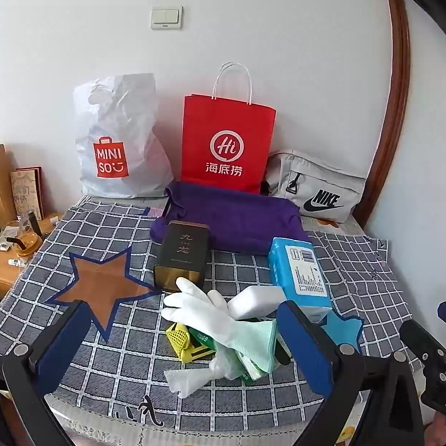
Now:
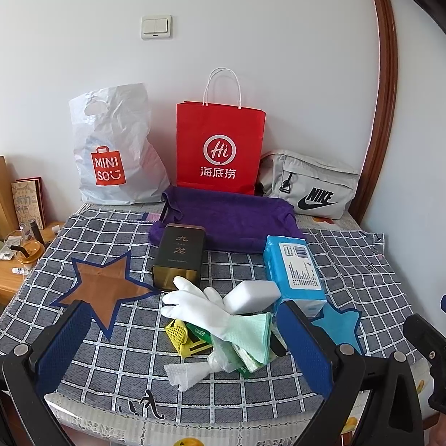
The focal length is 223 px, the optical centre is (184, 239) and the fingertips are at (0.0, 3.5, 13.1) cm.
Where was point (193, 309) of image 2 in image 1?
[196, 313]
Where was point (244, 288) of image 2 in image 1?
[251, 294]
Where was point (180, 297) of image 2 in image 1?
[183, 300]
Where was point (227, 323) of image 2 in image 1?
[231, 330]
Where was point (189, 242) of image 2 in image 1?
[193, 241]
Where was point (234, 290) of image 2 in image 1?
[239, 295]
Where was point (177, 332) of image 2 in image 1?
[179, 336]
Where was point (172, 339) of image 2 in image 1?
[173, 344]
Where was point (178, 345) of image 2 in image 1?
[179, 350]
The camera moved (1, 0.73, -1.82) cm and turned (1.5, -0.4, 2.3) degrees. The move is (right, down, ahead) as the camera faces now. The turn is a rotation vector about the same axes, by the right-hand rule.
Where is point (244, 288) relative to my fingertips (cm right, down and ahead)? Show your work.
In image 1: (251, 294)
Lens distortion: too large to triangulate
Depth ≈ 29.0 cm
Right of the camera ≈ 8.2 cm
Down from the camera ≈ 6.8 cm
From the fingertips = (right, down, depth) - fingertips = (8.2, 6.8, 29.0) - (0.0, 3.5, 13.1) = (8.2, 3.3, 15.9) cm
Between the fingers? no
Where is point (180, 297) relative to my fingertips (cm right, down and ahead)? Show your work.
In image 1: (183, 300)
Lens distortion: small
With the camera's turn undone = (183, 300) rotated by (-1.5, 0.4, -2.3) degrees = (187, 306)
Parallax in y = 306 - 297 = 9 px, too small to triangulate
Depth ≈ 30.6 cm
Right of the camera ≈ -0.5 cm
Down from the camera ≈ 8.3 cm
From the fingertips = (right, down, depth) - fingertips = (-0.5, 8.3, 30.6) - (0.0, 3.5, 13.1) = (-0.5, 4.8, 17.5) cm
Between the fingers? no
